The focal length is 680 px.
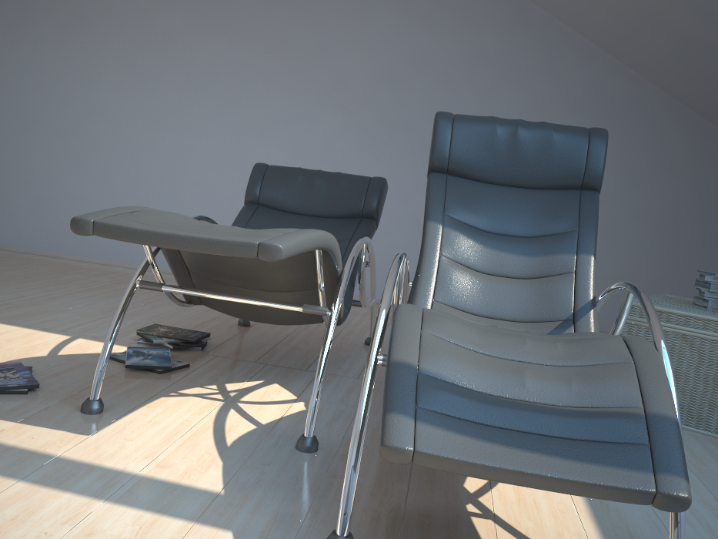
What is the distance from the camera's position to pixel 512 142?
2900mm

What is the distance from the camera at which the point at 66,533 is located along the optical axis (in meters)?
1.55

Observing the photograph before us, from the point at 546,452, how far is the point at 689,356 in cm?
190

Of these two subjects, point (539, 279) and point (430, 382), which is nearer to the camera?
point (430, 382)

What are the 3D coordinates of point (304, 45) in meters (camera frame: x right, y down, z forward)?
(-0.43, -1.76, 5.36)

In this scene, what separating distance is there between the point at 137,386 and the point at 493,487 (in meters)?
1.41

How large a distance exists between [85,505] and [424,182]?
13.2ft

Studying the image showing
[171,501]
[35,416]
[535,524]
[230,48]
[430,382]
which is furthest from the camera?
[230,48]

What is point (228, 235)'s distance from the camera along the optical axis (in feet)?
6.56

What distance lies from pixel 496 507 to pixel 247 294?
1.28m

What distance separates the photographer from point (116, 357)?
2973mm

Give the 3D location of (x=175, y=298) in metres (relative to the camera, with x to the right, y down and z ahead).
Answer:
(-0.74, 0.12, 2.75)

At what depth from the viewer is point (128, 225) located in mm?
1892

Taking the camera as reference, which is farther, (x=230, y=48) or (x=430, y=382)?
(x=230, y=48)

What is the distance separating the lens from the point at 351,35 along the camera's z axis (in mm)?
5308

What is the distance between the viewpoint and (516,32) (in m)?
5.14

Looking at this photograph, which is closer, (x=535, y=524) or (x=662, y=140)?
(x=535, y=524)

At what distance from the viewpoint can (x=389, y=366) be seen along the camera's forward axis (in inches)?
64.2

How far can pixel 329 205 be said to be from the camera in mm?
3585

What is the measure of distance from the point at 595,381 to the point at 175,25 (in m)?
4.90

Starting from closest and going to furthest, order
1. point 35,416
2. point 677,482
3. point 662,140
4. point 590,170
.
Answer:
1. point 677,482
2. point 35,416
3. point 590,170
4. point 662,140

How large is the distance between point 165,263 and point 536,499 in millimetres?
4285

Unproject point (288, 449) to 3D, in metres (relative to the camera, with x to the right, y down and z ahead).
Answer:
(-0.23, 0.59, 2.22)
